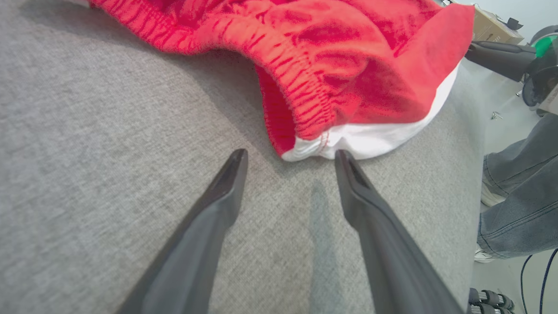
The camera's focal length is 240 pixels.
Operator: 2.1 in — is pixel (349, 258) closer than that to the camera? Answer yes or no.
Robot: No.
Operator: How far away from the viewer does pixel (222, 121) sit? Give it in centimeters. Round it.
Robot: 11 cm.
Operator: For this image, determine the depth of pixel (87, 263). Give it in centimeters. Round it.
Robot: 7 cm.
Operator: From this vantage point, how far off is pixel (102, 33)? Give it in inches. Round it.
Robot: 4 in.
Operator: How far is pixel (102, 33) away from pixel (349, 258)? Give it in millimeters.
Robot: 163 mm.
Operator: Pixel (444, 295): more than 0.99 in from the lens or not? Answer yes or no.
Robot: Yes.
